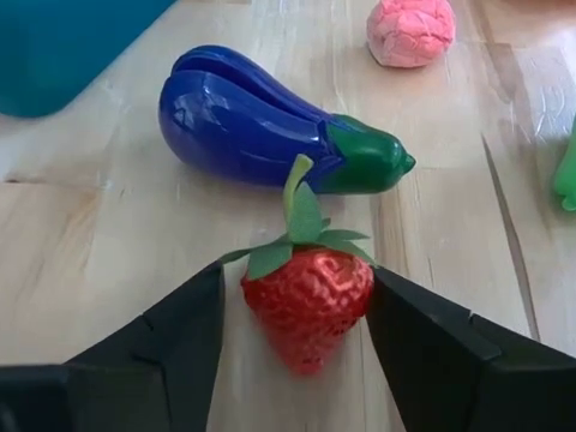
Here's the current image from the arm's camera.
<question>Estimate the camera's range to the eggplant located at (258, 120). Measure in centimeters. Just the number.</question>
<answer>10.6</answer>
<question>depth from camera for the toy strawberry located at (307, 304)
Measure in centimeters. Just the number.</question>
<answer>9.0</answer>
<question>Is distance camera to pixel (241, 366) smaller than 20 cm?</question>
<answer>yes</answer>
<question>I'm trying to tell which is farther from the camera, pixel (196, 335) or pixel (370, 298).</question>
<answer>pixel (370, 298)</answer>
